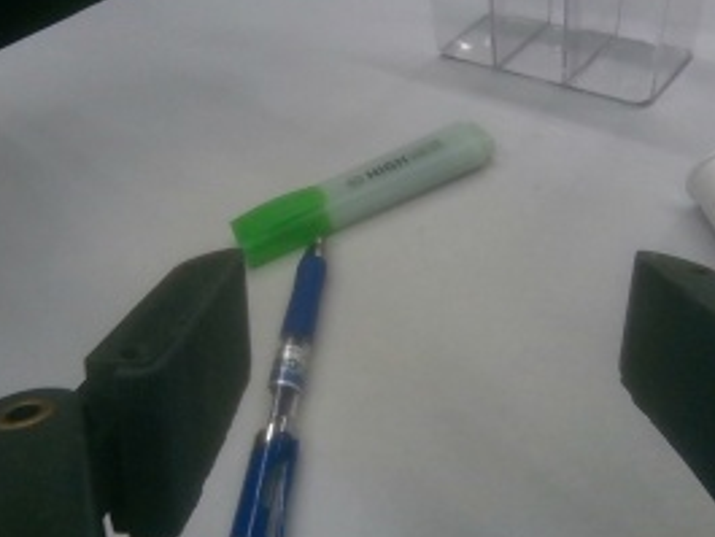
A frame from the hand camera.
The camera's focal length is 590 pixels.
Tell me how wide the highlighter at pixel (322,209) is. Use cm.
2.0 cm.

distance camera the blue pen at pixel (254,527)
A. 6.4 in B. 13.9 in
A. 6.4 in

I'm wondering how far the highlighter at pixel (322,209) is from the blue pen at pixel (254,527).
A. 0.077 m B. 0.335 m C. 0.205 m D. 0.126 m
D. 0.126 m

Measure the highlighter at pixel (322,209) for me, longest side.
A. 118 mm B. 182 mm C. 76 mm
A. 118 mm

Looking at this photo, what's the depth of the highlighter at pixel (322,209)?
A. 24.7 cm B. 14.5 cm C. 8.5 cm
A. 24.7 cm

